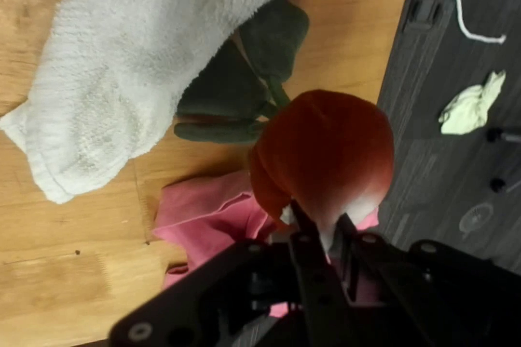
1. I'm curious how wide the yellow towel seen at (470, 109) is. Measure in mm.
Roughly 264 millimetres.
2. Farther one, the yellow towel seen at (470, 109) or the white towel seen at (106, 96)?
The yellow towel is the farther one.
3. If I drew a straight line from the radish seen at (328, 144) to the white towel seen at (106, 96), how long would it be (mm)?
170 millimetres or so.
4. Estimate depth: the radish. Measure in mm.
The radish sits about 153 millimetres away.
